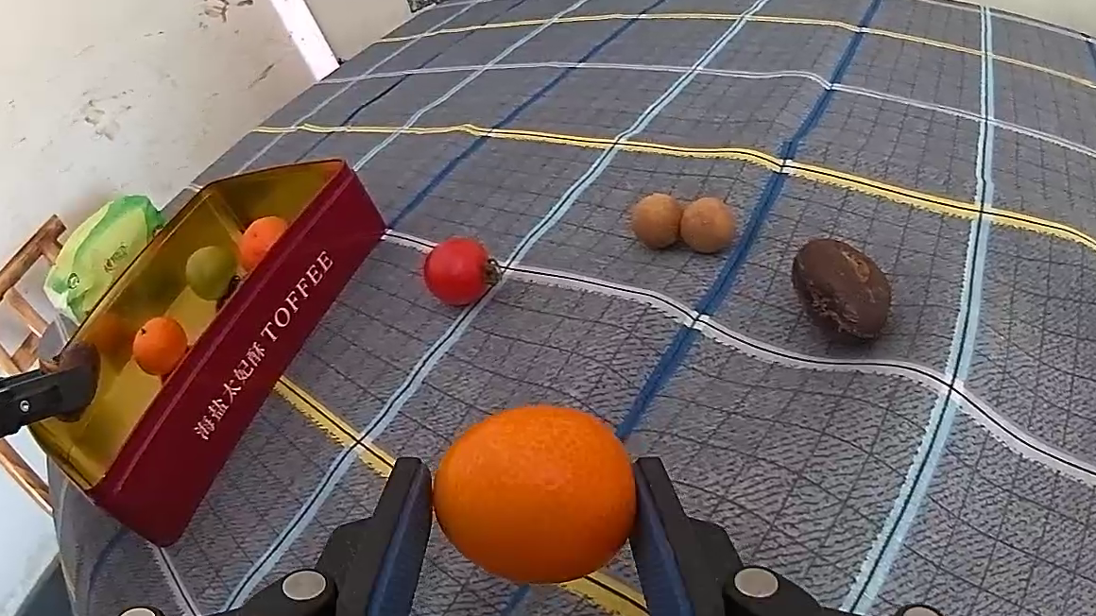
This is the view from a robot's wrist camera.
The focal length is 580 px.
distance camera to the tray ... 279 millimetres
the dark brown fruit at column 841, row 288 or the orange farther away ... the dark brown fruit
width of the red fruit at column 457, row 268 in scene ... 33 millimetres
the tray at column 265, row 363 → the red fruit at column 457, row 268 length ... 114 millimetres
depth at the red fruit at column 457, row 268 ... 262 millimetres
